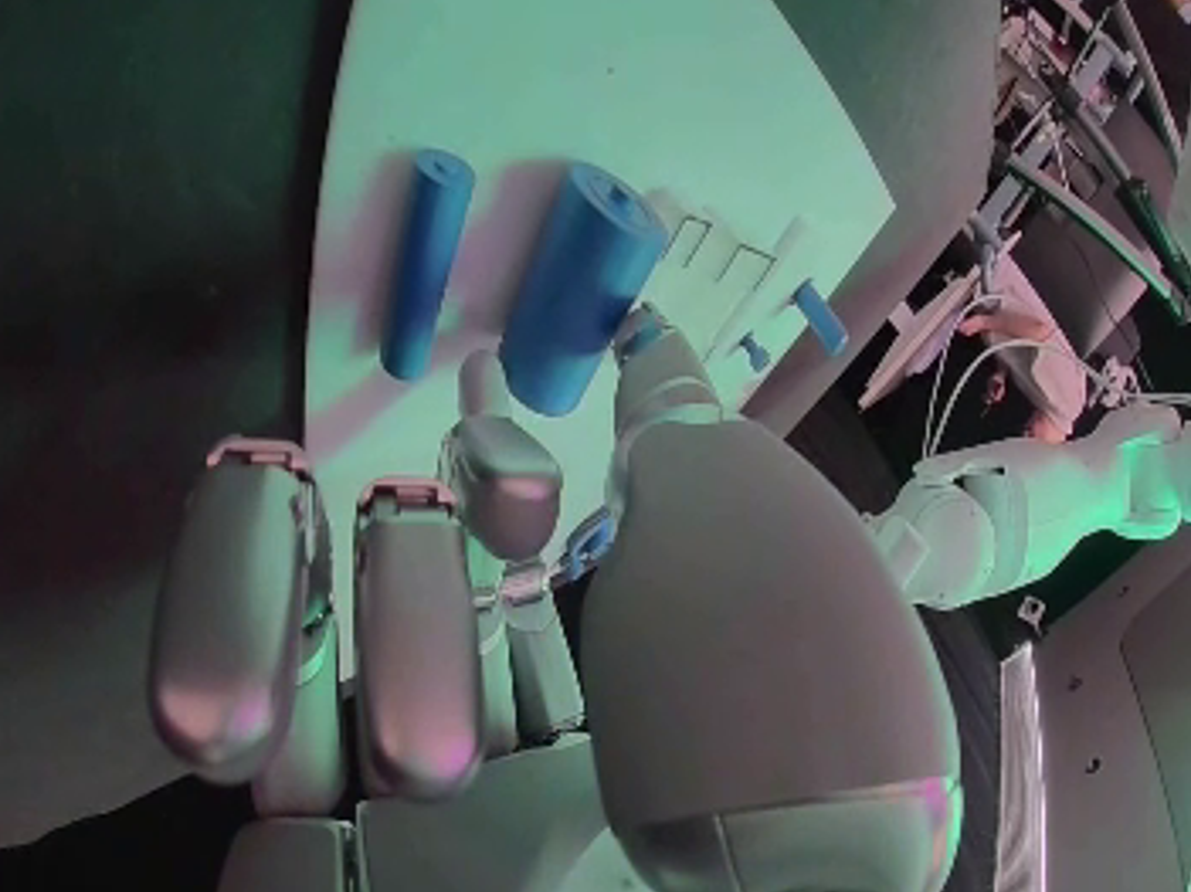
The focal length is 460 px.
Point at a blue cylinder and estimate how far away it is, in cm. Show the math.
Pixel: (439, 205)
Opposite edges: (402, 378), (448, 153)
Size in pixels = sqrt((448 - 402)^2 + (378 - 153)^2) = 230 px
Actual size: about 4.8 cm
Distance = focal length * actual size / size in pixels = 460 * 4.8 / 230 = 9.6 cm
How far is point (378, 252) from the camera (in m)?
0.10
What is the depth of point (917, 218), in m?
0.36
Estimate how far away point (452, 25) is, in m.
0.07
